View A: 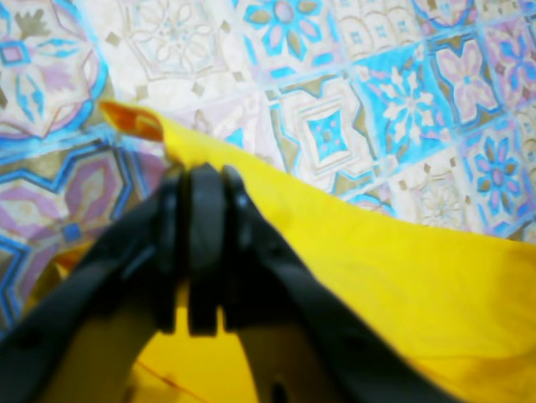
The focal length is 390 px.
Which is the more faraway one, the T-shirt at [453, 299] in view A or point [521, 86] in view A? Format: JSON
{"result": "point [521, 86] in view A"}
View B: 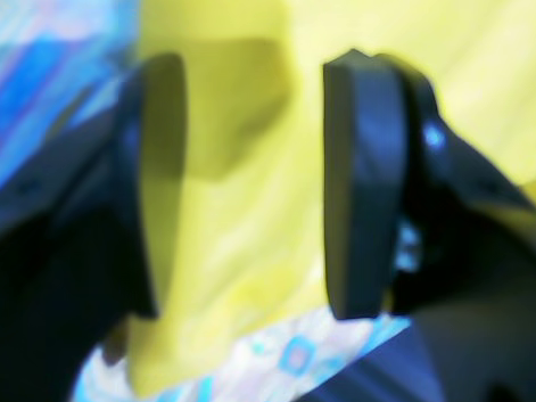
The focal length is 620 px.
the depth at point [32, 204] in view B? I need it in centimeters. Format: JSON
{"result_cm": 8.5}
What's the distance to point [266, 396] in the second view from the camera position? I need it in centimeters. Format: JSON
{"result_cm": 21.4}
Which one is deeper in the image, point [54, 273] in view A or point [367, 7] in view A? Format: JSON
{"result": "point [367, 7] in view A"}
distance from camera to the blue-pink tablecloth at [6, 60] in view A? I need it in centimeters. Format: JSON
{"result_cm": 17.2}
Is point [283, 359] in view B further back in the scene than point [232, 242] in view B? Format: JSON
{"result": true}
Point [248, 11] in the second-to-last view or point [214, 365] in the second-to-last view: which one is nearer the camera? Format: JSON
{"result": "point [214, 365] in the second-to-last view"}
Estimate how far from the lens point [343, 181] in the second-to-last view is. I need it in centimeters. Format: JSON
{"result_cm": 28.0}
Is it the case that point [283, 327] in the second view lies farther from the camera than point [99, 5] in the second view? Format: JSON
{"result": true}
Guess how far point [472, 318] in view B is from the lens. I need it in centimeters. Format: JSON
{"result_cm": 8.7}
